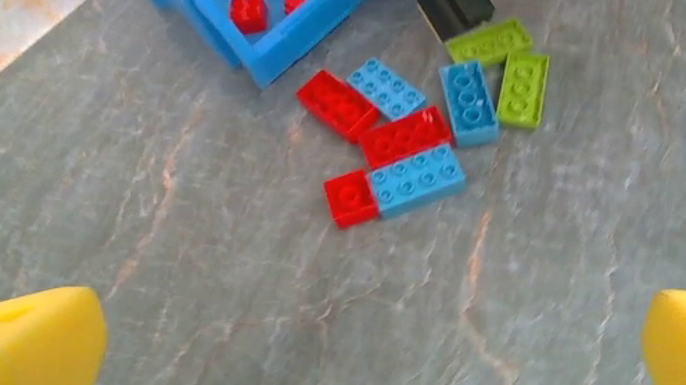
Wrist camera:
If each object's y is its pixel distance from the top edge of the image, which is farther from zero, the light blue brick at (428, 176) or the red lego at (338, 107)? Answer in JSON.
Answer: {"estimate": "the light blue brick"}
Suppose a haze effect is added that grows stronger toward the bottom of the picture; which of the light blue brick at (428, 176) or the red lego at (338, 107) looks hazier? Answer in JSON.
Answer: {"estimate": "the light blue brick"}
